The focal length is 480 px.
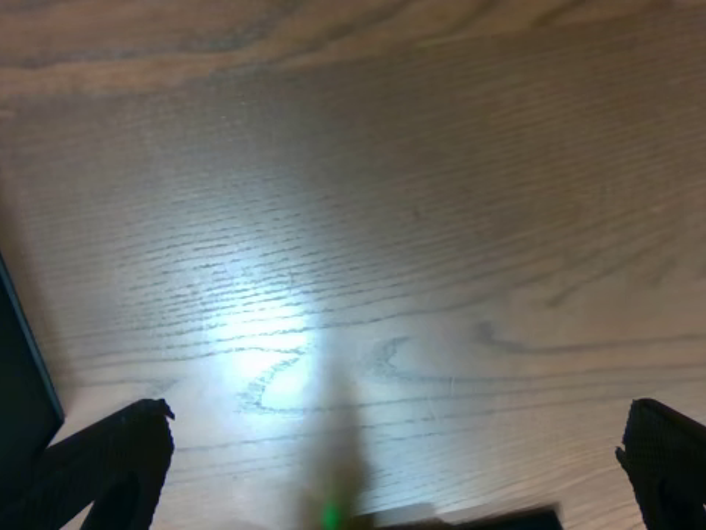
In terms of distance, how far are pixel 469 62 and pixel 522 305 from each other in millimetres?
164

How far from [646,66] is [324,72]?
0.19 metres

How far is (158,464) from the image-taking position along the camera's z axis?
0.313 ft

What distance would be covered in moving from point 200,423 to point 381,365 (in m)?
0.14

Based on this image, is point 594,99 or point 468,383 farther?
point 468,383

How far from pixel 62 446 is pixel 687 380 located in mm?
423

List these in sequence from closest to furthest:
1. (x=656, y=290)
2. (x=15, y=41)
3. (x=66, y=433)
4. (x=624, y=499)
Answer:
(x=15, y=41) < (x=656, y=290) < (x=66, y=433) < (x=624, y=499)

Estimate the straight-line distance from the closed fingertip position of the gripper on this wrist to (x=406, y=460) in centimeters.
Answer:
30.9

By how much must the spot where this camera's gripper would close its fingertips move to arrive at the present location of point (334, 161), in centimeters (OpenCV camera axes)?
(-1.8, -9.5, 18.7)

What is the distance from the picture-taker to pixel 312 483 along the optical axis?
1.257ft

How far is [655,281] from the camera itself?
32.0cm

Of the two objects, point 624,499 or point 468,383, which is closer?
point 468,383

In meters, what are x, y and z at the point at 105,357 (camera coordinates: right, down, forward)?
(-0.163, 0.061, 0.330)

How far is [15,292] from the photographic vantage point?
0.31 meters

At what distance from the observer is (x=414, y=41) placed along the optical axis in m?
0.26

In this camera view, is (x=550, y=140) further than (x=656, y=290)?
No

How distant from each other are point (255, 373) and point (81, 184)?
0.16m

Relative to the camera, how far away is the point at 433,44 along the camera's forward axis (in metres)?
0.26

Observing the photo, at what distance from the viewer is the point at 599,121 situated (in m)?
0.28

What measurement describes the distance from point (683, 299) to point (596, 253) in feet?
0.28

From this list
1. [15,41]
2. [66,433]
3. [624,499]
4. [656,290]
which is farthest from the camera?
[624,499]

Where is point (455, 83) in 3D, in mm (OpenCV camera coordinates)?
(58, -103, 265)

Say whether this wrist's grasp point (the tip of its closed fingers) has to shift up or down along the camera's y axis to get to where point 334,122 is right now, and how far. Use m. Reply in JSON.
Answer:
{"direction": "up", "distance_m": 0.115}

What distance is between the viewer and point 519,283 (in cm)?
31.7

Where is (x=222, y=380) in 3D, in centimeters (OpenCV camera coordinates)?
(-9.0, 8.0, 34.1)

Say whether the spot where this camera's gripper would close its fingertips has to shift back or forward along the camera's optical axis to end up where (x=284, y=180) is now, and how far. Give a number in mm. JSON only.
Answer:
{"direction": "forward", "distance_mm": 191}

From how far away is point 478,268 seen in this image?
12.28 inches
